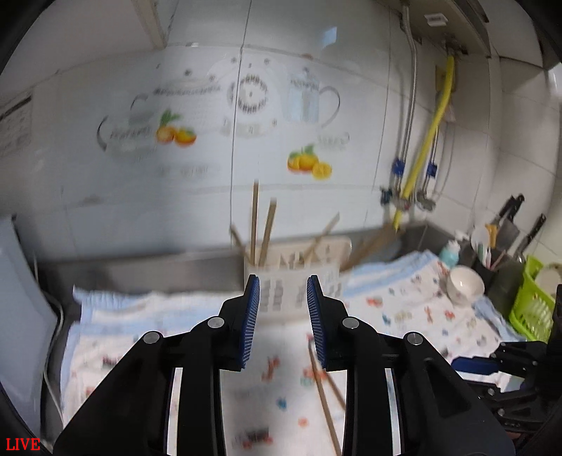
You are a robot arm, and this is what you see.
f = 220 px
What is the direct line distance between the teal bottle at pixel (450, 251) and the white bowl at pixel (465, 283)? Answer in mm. Approximately 112 millimeters.
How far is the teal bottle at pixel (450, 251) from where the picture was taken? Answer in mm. That's 504 millimeters.
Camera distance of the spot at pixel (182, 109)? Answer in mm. Maybe 269 millimeters.
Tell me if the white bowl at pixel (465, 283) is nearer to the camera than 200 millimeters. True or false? False
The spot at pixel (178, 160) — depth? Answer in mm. Approximately 303 millimeters.
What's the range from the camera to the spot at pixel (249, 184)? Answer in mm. Close to 369 millimeters.
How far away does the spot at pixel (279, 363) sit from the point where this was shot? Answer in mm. The depth is 301 millimeters.
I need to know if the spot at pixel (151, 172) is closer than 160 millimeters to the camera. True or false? False
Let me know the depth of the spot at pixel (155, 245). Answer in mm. Roughly 347 millimeters.
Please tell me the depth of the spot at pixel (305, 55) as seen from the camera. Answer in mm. Somewhere near 293 millimeters.
